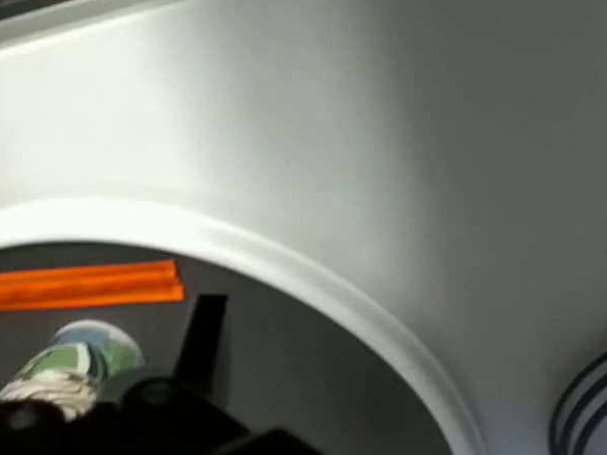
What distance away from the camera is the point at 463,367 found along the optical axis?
440 millimetres

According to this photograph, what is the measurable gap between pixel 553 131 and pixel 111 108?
22.3 centimetres

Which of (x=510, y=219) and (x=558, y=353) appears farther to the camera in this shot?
(x=558, y=353)

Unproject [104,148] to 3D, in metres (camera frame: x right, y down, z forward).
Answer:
(-0.107, -0.042, 0.400)

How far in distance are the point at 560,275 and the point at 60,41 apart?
28.7 centimetres

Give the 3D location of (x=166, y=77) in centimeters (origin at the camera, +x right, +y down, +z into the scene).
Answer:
(-6.9, -7.6, 37.9)

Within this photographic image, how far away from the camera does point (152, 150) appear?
1.302 ft

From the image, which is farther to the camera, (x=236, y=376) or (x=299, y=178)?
(x=236, y=376)

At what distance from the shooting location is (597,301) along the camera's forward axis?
407mm

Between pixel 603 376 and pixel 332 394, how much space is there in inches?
5.99

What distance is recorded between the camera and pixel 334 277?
40.4 centimetres

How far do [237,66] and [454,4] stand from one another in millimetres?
107

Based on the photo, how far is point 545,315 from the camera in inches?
16.34

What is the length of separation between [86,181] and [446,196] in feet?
0.64

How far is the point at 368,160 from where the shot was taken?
384 mm

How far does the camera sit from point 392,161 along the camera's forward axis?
38.3 centimetres

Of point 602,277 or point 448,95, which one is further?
point 602,277

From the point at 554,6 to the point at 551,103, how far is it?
45 millimetres

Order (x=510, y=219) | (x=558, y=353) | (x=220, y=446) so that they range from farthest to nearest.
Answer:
(x=558, y=353), (x=510, y=219), (x=220, y=446)

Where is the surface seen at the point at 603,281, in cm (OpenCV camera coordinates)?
(15.9, 2.9, 40.0)

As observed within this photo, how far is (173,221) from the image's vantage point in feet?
1.29

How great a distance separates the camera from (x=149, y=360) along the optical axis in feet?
1.45

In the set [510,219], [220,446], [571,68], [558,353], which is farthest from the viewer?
[558,353]
